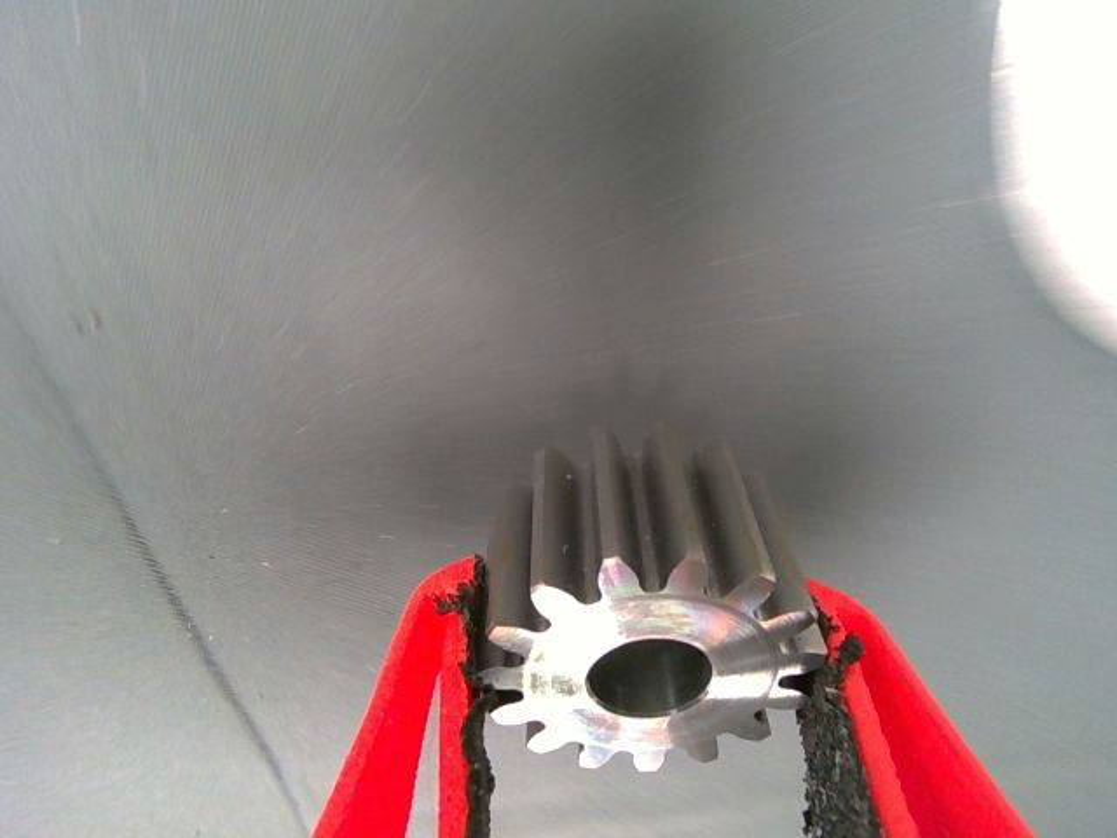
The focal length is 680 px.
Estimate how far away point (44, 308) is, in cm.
11.2
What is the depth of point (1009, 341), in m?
0.13
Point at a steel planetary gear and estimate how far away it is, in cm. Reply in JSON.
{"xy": [653, 627], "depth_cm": 7.6}
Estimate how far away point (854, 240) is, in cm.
11.5
